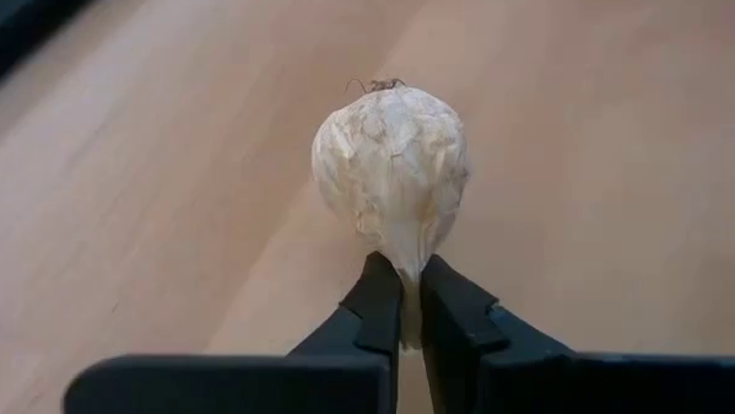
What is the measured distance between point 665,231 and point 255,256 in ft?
0.456

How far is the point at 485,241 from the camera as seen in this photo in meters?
0.134

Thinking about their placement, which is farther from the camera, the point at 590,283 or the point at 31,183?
the point at 31,183

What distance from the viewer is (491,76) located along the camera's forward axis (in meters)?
0.165

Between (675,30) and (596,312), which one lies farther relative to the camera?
(675,30)

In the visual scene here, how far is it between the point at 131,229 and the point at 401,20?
0.466 ft

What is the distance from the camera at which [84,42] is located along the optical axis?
18.4 cm

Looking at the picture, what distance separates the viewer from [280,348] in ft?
0.398

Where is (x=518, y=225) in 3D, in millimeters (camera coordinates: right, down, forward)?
(52, 6, 136)

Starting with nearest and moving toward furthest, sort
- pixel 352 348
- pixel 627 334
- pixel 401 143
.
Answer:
pixel 352 348 → pixel 401 143 → pixel 627 334

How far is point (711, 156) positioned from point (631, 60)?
0.050 m

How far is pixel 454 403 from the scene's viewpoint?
0.073 m

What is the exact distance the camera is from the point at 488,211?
13.8 centimetres

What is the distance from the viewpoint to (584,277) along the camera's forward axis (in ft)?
0.417

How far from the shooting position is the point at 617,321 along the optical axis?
0.396 ft

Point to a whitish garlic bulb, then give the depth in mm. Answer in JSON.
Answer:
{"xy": [392, 164], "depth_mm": 91}

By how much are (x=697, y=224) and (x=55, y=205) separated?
22.8 cm

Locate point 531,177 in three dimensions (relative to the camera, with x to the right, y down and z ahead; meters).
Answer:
(0.060, -0.011, 0.144)
